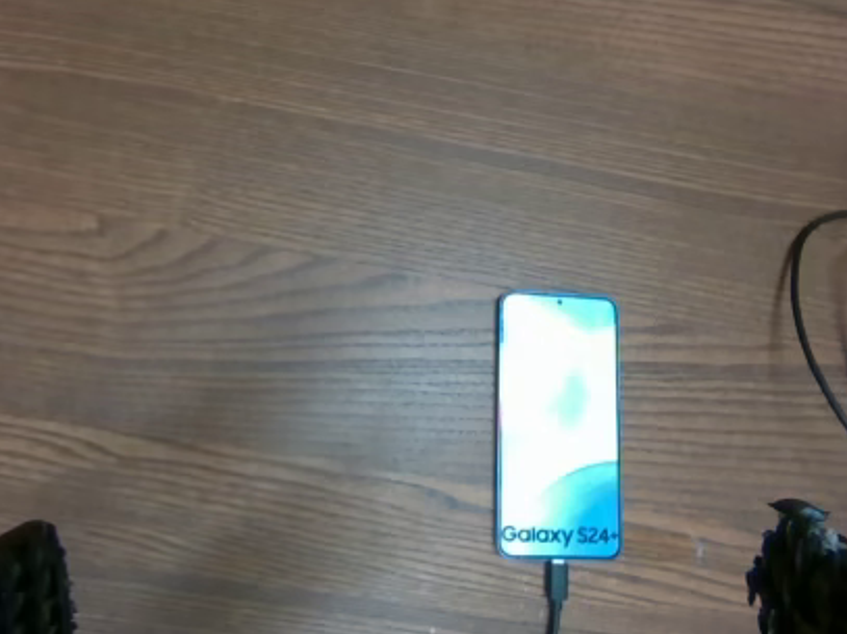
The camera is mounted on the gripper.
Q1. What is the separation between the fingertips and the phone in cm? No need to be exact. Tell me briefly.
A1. The phone lies roughly 33 centimetres from the fingertips.

